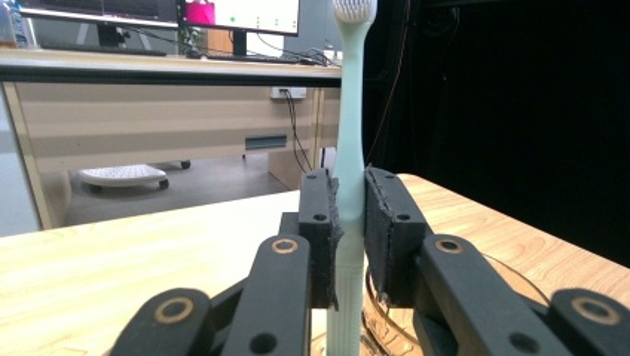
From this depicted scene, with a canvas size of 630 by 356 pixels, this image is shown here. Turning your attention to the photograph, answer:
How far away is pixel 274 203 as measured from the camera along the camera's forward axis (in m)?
0.43

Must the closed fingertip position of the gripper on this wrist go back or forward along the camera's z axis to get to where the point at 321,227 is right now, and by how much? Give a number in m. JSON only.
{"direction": "back", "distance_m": 0.036}

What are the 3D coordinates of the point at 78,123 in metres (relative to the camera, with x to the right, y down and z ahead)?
(-0.846, -0.194, 1.140)

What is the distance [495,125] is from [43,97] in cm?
158.3

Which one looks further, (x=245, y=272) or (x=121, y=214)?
(x=121, y=214)

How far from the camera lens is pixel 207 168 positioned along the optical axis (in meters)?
2.13

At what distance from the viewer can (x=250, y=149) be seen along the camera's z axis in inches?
59.81

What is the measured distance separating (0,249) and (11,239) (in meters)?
0.02

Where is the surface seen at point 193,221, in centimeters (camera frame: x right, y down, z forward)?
(-14.1, 5.1, 37.4)

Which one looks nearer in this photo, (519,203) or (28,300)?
(28,300)

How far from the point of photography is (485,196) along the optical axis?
49.71 inches

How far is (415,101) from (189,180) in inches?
53.11

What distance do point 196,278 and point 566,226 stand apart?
3.830 ft

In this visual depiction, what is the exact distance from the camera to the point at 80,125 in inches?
45.04

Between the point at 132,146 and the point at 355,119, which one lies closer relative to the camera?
the point at 355,119

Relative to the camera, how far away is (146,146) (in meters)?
1.28

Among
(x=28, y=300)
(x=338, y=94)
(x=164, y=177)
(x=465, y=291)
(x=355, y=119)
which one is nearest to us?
(x=465, y=291)

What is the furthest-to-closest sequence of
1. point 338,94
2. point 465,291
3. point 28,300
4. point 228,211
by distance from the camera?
point 338,94, point 228,211, point 28,300, point 465,291

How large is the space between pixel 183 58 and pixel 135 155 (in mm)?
448

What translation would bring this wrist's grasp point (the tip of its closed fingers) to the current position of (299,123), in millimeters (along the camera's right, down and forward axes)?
(-89, -277, 1488)

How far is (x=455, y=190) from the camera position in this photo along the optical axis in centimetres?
137.9

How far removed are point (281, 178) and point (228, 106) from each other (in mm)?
700

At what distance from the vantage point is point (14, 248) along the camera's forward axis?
0.30 meters

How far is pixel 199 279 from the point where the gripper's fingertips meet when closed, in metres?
0.22

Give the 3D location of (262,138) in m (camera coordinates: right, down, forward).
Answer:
(-0.252, -0.188, 1.533)

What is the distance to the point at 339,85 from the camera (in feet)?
4.24

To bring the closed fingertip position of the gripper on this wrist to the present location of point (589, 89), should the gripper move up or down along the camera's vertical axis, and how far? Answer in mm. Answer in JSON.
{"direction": "up", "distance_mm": 267}
